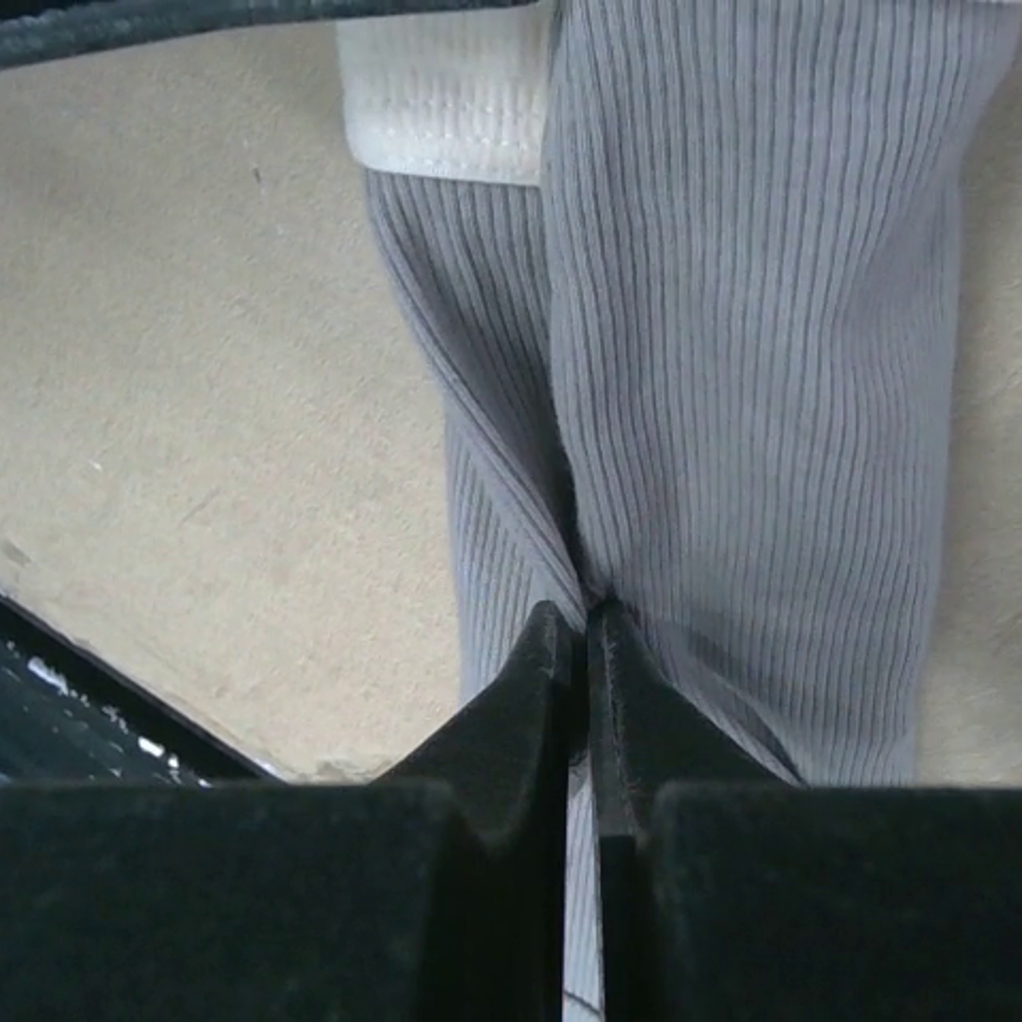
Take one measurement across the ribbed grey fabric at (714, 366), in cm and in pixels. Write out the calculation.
Actual size ≈ 8.0 cm
Edges: (412, 323), (947, 400)
Size in pixels = √((947 − 412)² + (400 − 323)²) = 541 px
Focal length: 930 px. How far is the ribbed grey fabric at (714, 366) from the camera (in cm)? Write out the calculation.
Depth = focal length × actual size ÷ size in pixels = 930 × 8.0 ÷ 541 = 13.8 cm
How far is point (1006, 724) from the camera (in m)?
0.155
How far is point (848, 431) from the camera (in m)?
0.128
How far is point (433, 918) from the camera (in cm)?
3.6
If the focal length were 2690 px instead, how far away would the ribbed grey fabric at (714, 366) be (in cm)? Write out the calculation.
Depth = focal length × actual size ÷ size in pixels = 2690 × 8.0 ÷ 541 = 39.8 cm
